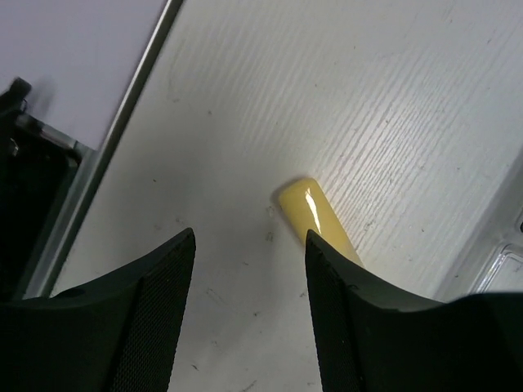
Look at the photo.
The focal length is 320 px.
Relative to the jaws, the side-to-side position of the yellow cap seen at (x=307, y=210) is 32 mm to the right.
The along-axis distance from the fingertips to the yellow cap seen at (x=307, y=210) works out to 27 mm.
